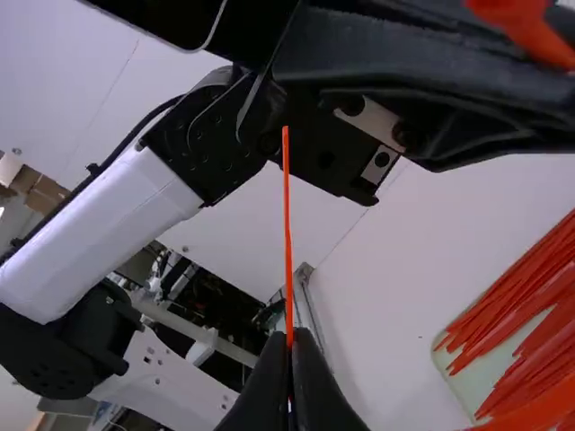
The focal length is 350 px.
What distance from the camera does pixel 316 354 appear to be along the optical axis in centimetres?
7.6

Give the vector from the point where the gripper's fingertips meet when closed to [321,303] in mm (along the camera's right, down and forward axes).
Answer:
(72, 154, 695)

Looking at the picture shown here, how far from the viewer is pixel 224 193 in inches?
8.43

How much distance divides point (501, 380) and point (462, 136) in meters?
0.428

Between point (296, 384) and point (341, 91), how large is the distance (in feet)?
0.220

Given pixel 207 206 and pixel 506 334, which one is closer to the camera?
pixel 207 206

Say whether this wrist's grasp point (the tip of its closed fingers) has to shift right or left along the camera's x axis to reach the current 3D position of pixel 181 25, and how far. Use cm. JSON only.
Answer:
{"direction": "left", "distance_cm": 3.0}

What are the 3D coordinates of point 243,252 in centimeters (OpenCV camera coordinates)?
(-10.8, 8.0, 85.2)

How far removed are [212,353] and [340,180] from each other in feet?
3.771

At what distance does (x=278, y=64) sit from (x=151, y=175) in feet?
0.452

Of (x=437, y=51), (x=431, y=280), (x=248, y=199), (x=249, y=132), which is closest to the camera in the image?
(x=437, y=51)

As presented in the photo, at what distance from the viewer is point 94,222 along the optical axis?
0.762 ft

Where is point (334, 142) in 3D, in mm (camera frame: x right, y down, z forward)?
(16, -27, 123)

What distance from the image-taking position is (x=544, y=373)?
1.230 ft

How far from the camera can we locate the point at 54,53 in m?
0.635

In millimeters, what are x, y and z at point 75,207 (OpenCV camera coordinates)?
(-141, -8, 232)

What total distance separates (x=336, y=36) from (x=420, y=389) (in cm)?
51.6

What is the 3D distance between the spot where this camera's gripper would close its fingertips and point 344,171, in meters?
0.068

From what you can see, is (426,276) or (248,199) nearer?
(426,276)

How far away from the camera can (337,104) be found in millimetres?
99

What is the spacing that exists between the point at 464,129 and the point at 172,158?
160mm

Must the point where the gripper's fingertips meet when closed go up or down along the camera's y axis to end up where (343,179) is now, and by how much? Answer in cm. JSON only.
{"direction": "up", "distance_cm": 5.0}

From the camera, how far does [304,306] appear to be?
785 mm

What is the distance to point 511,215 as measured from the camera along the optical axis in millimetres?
517

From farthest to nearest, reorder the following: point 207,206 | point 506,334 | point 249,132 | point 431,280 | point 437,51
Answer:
1. point 431,280
2. point 506,334
3. point 207,206
4. point 249,132
5. point 437,51

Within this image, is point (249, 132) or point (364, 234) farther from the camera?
point (364, 234)

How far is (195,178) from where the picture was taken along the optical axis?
208 mm
